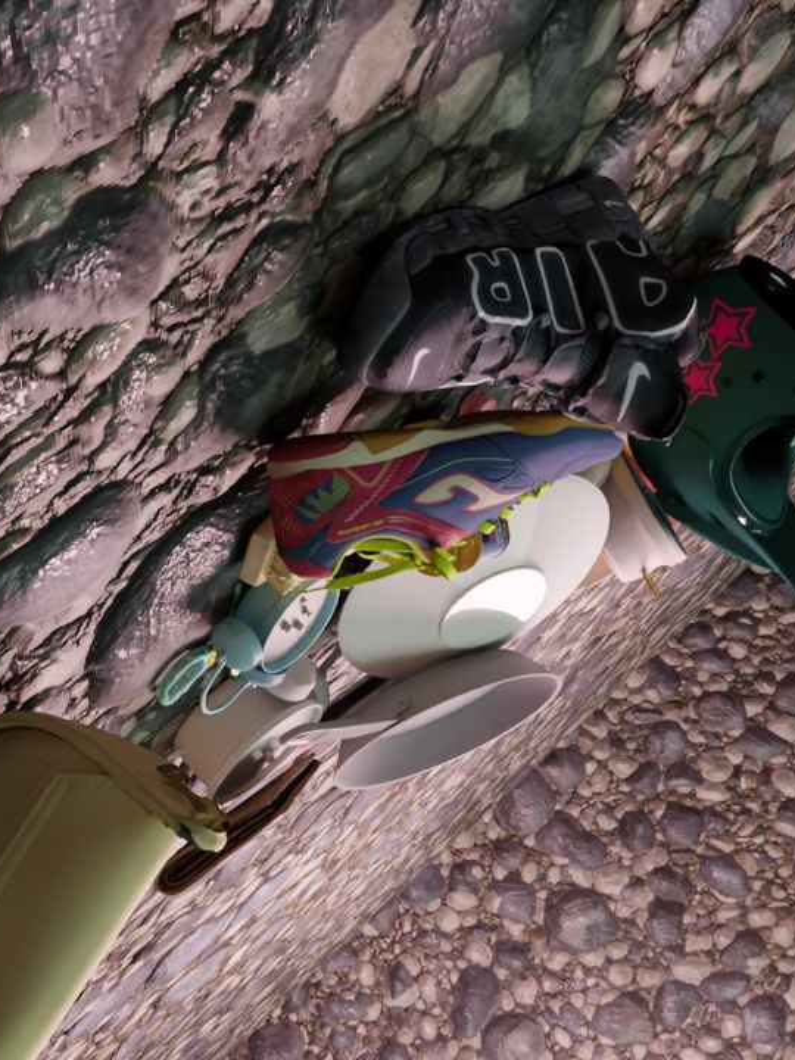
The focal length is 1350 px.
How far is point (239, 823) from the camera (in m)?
0.99
